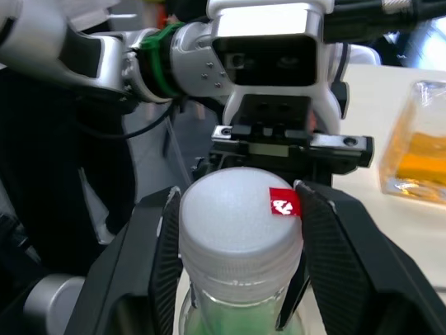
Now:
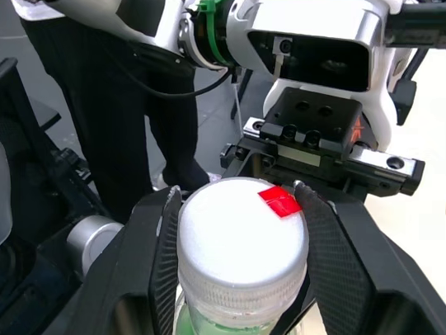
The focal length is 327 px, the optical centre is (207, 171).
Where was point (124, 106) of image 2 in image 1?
[59, 158]
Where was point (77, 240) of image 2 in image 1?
[37, 307]
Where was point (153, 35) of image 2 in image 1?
[96, 76]
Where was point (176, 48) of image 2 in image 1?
[121, 86]
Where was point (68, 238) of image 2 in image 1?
[24, 307]
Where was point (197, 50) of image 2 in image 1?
[144, 86]
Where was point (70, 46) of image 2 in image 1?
out of view
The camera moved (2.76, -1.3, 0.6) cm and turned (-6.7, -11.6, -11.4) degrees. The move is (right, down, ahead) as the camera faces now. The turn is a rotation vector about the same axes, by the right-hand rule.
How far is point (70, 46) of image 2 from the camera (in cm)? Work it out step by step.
Same point in image 1: out of view, so can't triangulate
Estimated depth ≈ 50.4 cm
